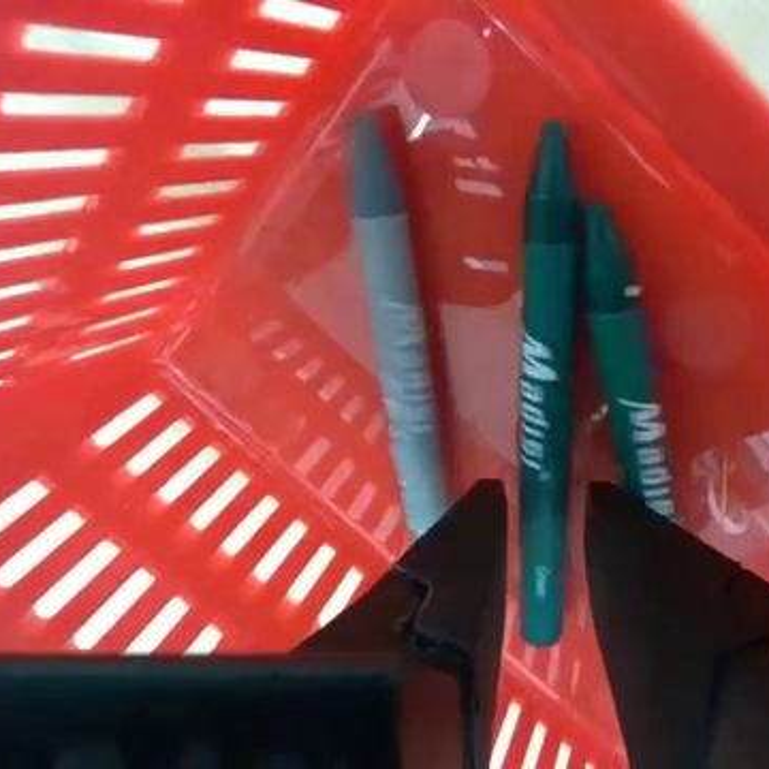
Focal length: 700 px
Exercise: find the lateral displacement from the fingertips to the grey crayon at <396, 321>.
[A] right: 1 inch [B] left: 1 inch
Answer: B
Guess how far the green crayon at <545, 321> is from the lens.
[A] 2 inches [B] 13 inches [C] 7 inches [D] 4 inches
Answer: D
